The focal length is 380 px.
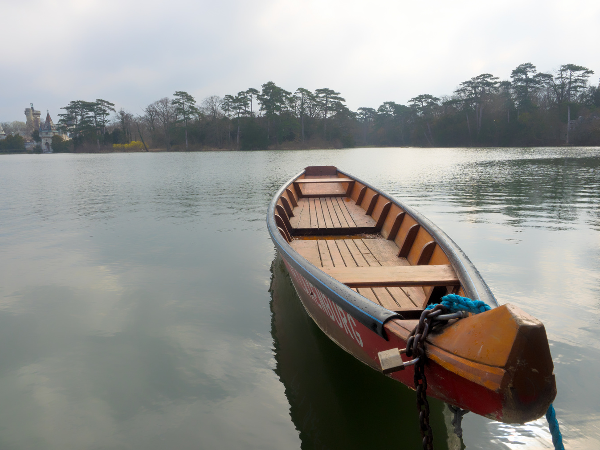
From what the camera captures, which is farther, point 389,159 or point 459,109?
point 459,109

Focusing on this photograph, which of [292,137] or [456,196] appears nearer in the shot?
[456,196]

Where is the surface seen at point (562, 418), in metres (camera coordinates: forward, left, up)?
(2.73, -1.92, -1.41)

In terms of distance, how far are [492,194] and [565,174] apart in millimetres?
8648

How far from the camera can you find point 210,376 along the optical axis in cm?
347

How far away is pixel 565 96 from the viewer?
62.1 meters

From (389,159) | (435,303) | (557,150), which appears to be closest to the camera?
(435,303)

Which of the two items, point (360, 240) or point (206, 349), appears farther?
point (360, 240)

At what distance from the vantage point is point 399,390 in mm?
2955

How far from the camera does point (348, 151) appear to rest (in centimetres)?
6193

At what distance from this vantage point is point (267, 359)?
3.72 meters

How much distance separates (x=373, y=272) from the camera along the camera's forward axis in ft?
10.5

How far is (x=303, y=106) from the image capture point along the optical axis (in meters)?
73.0

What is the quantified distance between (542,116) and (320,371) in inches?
2782

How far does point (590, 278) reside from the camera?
539 cm

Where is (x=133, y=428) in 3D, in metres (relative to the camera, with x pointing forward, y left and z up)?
(2.83, 1.23, -1.51)

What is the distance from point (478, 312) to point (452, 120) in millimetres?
77371

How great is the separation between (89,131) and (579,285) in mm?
79524

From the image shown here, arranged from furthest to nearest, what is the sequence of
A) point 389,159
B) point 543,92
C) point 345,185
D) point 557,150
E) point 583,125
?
point 543,92 > point 583,125 > point 557,150 > point 389,159 > point 345,185

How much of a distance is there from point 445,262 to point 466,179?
16.6 meters

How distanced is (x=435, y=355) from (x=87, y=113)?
84354 mm

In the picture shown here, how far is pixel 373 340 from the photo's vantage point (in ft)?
6.80

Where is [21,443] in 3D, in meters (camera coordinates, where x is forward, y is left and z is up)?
(2.72, 1.97, -1.55)
